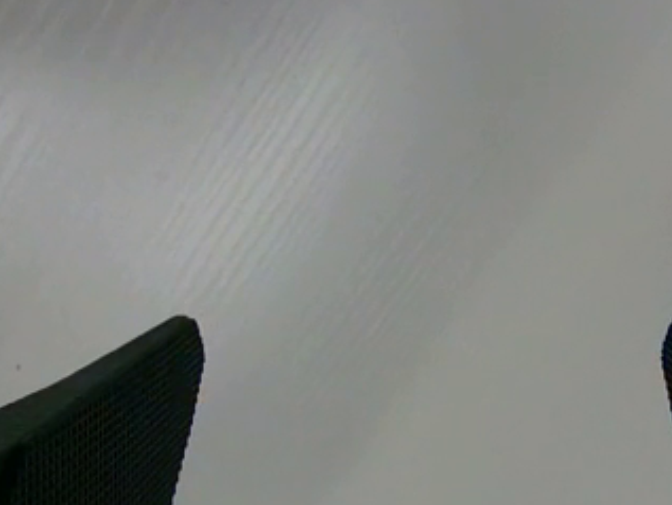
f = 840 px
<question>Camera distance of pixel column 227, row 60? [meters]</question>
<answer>Close to 0.248 m.</answer>
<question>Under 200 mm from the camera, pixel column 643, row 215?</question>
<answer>no</answer>
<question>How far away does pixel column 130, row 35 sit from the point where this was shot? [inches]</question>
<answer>I'd estimate 9.3 in.</answer>
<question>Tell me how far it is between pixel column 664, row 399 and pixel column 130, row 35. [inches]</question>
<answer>I get 12.3 in.</answer>
